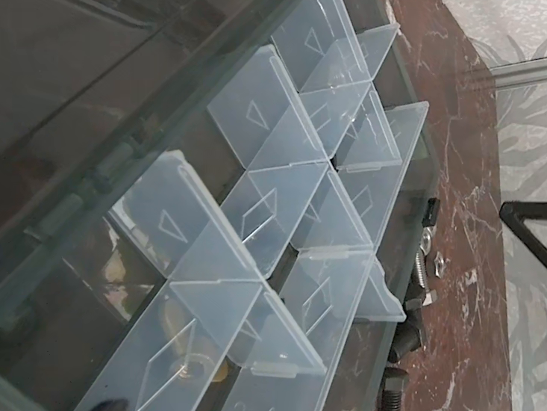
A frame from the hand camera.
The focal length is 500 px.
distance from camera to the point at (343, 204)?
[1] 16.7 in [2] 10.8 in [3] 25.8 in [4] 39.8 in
[2] 10.8 in
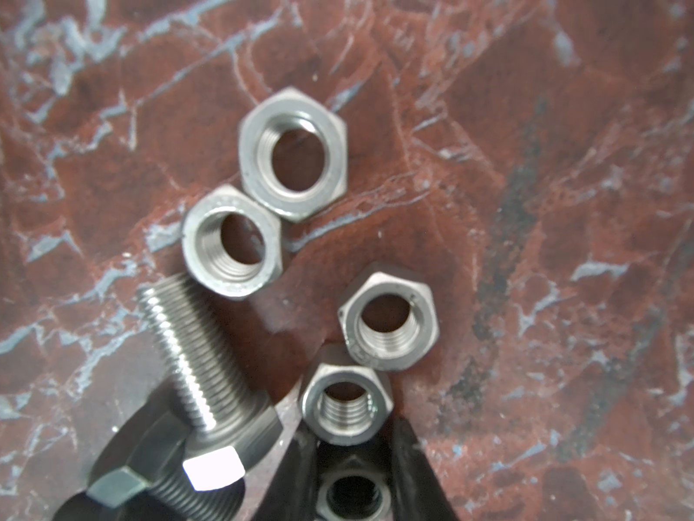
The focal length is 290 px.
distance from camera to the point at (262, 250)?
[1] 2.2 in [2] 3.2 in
[2] 3.2 in
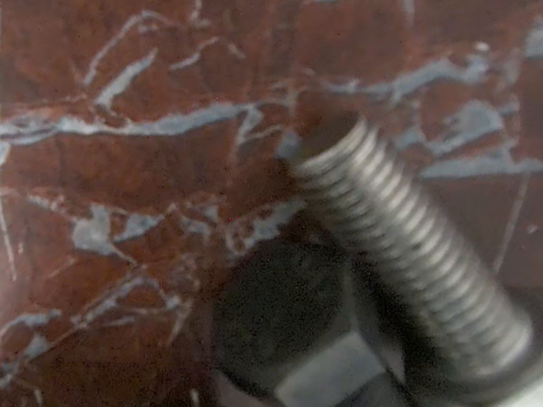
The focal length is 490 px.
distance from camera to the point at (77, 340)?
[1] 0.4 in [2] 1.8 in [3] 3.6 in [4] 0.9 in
[3] 3.6 in
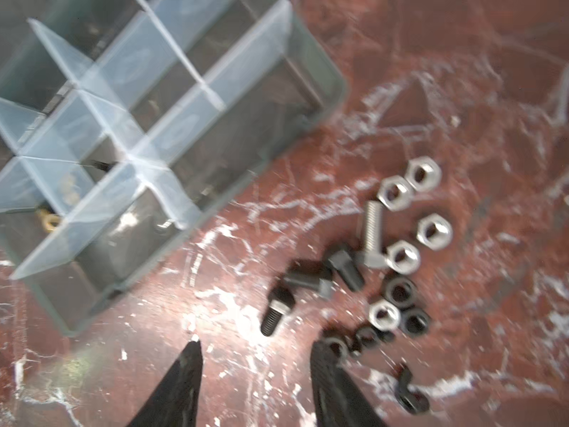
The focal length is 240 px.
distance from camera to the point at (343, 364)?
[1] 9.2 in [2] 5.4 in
[1] 9.2 in
